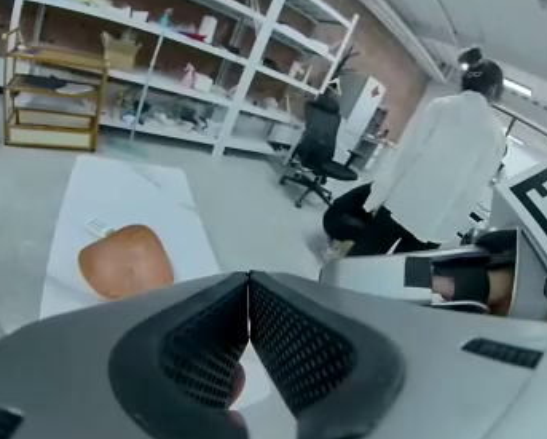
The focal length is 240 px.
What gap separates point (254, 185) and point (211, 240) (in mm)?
924

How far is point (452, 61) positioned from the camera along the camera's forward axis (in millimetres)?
3677

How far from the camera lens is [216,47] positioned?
1.662 meters

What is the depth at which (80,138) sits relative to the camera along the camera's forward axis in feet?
4.586

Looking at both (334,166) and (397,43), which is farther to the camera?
(397,43)

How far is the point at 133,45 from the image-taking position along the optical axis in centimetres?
130.1

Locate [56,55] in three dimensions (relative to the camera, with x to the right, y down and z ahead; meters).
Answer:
(-1.444, -0.996, 0.971)

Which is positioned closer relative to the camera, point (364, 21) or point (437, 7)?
point (437, 7)

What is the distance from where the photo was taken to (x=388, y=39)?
3.223 metres

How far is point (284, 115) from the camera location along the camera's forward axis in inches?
104.38

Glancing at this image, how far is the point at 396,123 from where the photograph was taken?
4.858 metres

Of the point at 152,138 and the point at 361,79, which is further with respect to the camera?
the point at 361,79

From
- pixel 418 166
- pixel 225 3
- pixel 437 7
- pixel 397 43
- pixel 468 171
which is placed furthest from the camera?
pixel 397 43

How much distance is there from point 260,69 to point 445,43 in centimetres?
330.5

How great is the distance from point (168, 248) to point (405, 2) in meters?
4.354

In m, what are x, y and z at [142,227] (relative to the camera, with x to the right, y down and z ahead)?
(-0.374, 0.037, 0.652)

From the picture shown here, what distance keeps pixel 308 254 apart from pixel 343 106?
233.7 centimetres

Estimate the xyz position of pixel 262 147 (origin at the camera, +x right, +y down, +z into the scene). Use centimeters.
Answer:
(-12.5, -83.3, 273.4)

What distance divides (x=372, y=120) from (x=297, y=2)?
2694 mm

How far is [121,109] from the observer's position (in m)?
1.829

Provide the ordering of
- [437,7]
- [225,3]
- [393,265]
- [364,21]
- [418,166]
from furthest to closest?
[364,21] → [437,7] → [225,3] → [418,166] → [393,265]

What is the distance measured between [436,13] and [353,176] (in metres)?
2.980

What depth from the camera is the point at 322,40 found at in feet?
8.766
